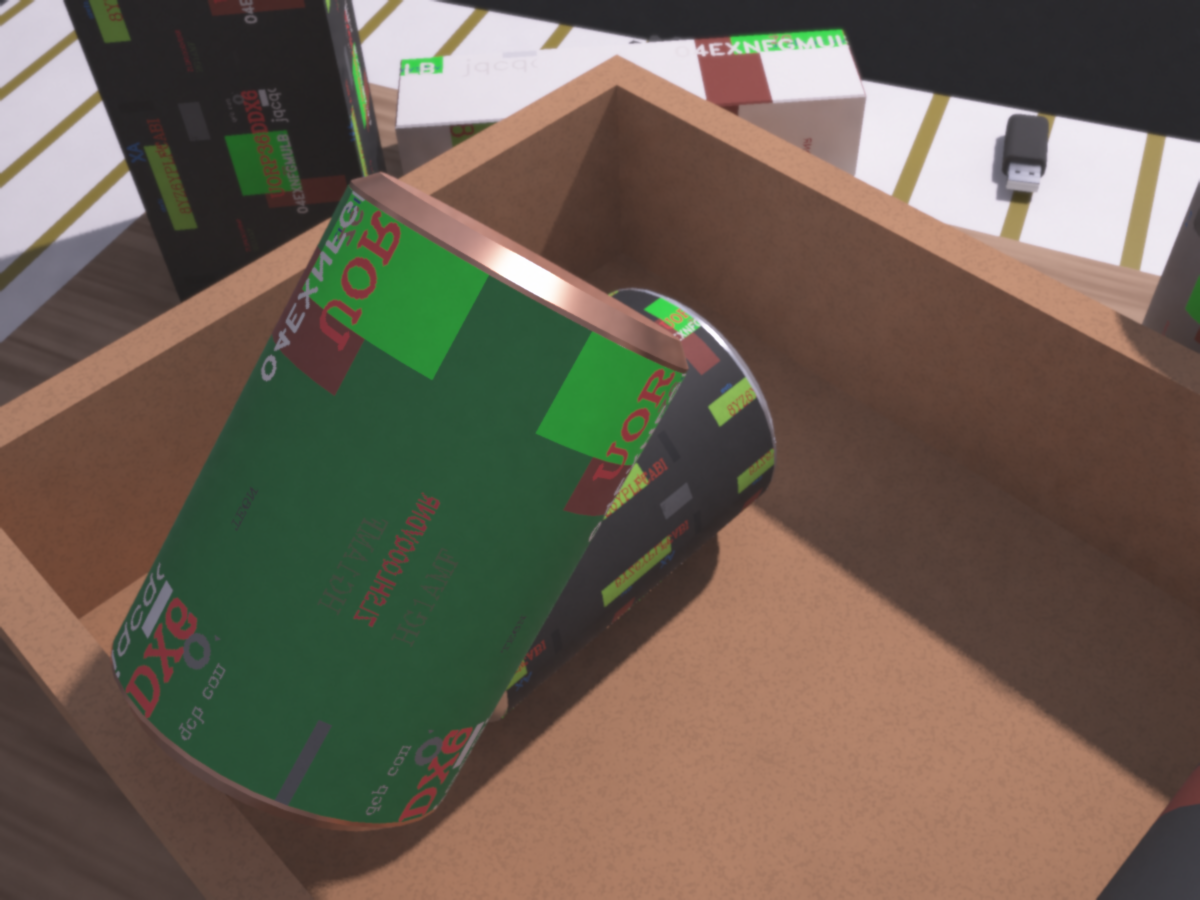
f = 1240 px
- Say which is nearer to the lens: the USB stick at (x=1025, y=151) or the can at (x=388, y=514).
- Should be the can.
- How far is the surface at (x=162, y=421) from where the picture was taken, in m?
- Roughly 0.349 m.
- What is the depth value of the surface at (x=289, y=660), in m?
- About 0.215 m.
